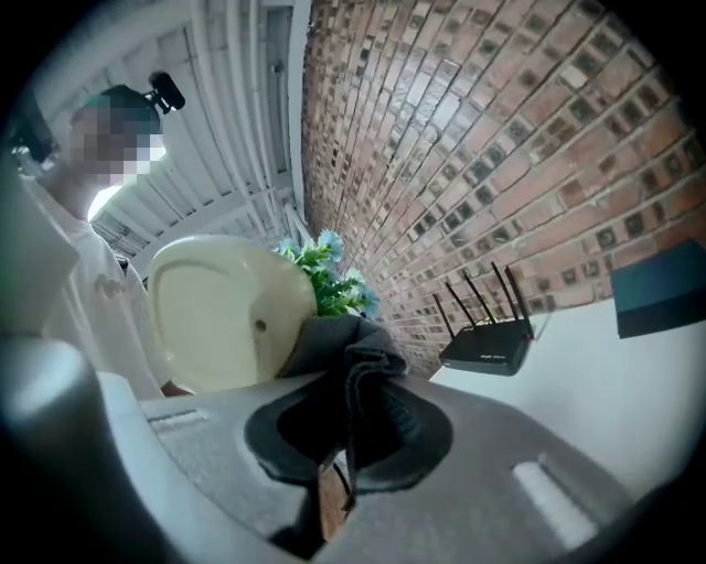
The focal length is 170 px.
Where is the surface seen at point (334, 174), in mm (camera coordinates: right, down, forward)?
(-123, -685, 939)

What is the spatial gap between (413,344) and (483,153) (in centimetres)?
120.4

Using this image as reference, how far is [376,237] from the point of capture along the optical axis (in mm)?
929

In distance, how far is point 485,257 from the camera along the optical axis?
17.65 inches

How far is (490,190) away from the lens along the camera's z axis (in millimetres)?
339

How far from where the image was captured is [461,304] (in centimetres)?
53.5

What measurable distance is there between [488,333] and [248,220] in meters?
2.880

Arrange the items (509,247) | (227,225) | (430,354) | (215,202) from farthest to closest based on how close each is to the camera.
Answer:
(227,225), (215,202), (430,354), (509,247)

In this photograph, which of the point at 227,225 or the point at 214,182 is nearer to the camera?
the point at 214,182

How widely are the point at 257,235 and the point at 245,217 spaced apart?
1.206ft

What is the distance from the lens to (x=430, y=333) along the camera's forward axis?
0.929 m

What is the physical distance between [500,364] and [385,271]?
2.652 feet

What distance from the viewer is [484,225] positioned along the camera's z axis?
405 mm

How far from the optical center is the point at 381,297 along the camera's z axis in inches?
50.62

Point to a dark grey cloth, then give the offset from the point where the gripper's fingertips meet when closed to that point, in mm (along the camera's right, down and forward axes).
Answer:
[355, 358], offset (8, -7, -10)

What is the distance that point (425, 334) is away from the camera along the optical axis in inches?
38.87

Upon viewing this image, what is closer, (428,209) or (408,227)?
(428,209)

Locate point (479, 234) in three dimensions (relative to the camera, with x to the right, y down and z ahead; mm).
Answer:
(384, -151, 433)
